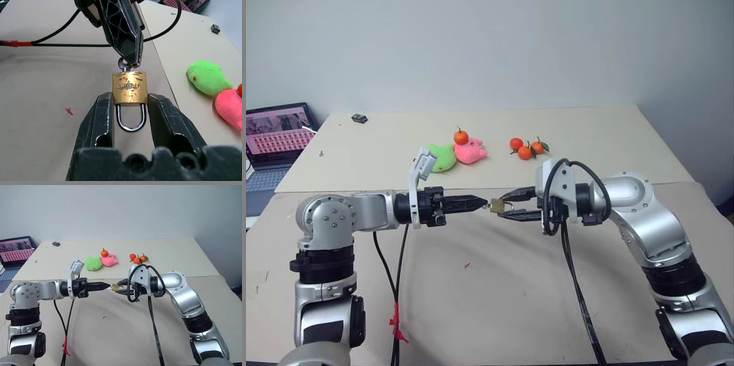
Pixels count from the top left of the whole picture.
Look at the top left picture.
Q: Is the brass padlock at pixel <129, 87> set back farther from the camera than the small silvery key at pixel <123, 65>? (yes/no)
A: No
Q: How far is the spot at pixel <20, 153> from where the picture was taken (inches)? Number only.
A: 7.3
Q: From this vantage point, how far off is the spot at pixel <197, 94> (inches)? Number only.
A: 13.9
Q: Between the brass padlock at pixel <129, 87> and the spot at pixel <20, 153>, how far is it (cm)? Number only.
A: 17.5
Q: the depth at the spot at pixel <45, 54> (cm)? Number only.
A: 28.8
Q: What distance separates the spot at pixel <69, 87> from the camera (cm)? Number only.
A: 26.3
